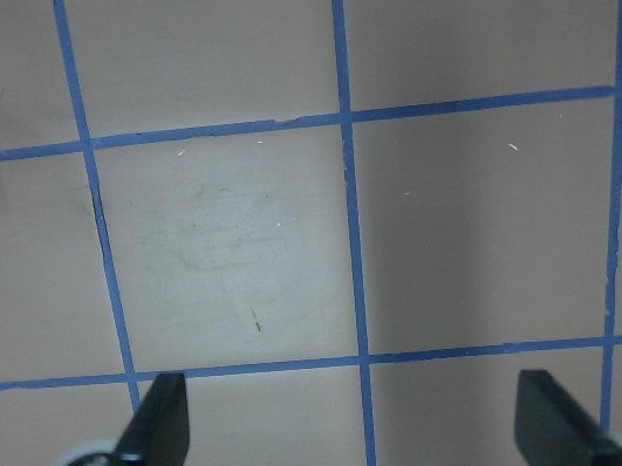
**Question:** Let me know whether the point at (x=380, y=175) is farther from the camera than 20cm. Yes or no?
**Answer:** Yes.

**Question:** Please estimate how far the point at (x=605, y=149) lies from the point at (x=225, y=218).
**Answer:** 34.8cm.

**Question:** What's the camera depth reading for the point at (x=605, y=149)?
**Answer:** 48.9cm.

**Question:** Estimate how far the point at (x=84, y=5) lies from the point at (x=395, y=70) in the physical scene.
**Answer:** 27.4cm.

